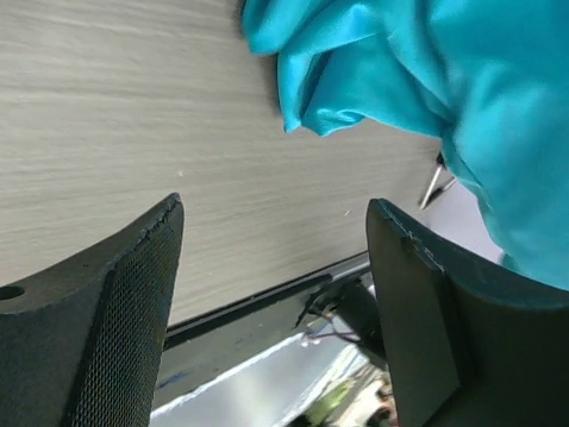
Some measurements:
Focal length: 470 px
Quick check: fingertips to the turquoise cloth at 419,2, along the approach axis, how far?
119 millimetres

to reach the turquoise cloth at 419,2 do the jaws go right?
Yes

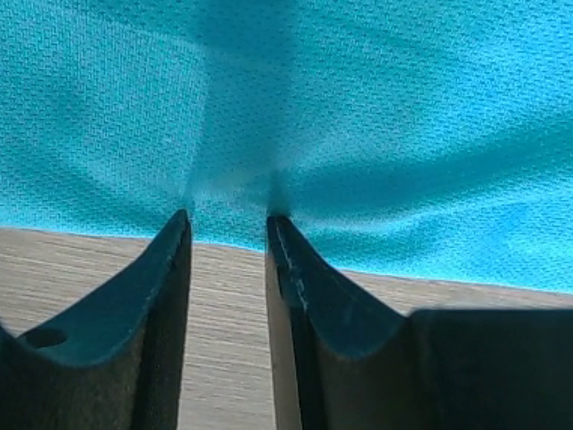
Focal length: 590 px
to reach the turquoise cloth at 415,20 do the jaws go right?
Yes

